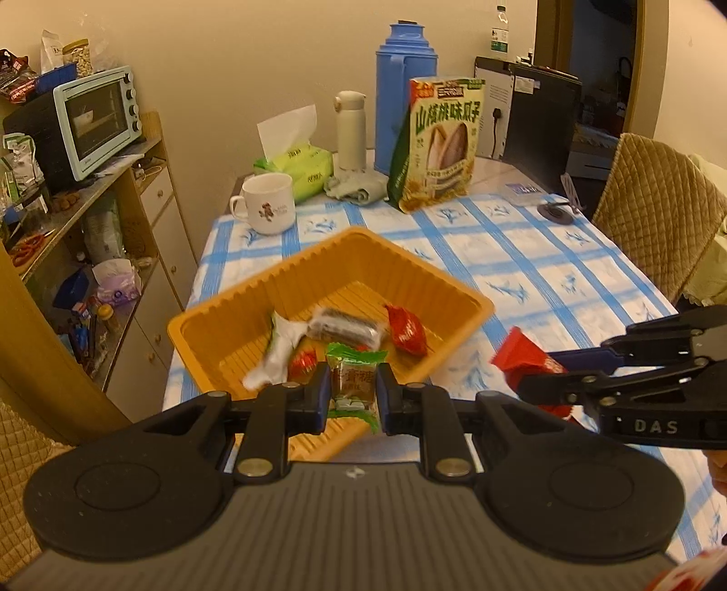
[request] I want to know how far pixel (325, 336) is from the camera.
[reply] 373mm
[request] Is pixel (560, 92) less than 2000mm away from where the picture was taken? Return a boolean.
[reply] true
[request] Which is farther out, pixel (387, 450) or pixel (592, 295)?
[reply] pixel (592, 295)
